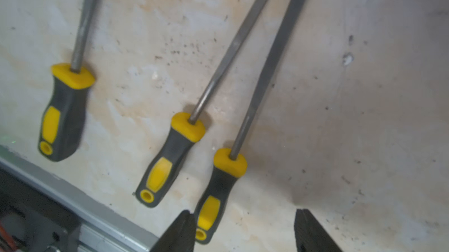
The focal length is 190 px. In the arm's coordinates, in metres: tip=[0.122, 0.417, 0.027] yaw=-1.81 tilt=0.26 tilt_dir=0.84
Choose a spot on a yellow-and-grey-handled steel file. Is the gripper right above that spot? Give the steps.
Yellow-and-grey-handled steel file: pixel (222, 183)
Going straight down, the gripper lands at: (252, 190)
Error right in the picture: about -0.014 m
Error up in the picture: about 0.011 m
Picture right, in the arm's axes = (cos(yaw), sin(yaw)) = (cos(-1.81), sin(-1.81)) = (-0.237, -0.972)
Picture up, in the arm's axes = (-sin(yaw), cos(yaw)) = (0.972, -0.237)
Move = error right * picture right + error up * picture up = -0.014 * (-0.237, -0.972) + 0.011 * (0.972, -0.237) = (0.014, 0.011) m
Target = tip + move = (0.122, 0.417) + (0.014, 0.011) = (0.136, 0.428) m
Length of the move = sqrt(0.014^2 + 0.011^2) = 0.018 m
Lined up (within 0.02 m)? 0.018 < 0.02, so yes
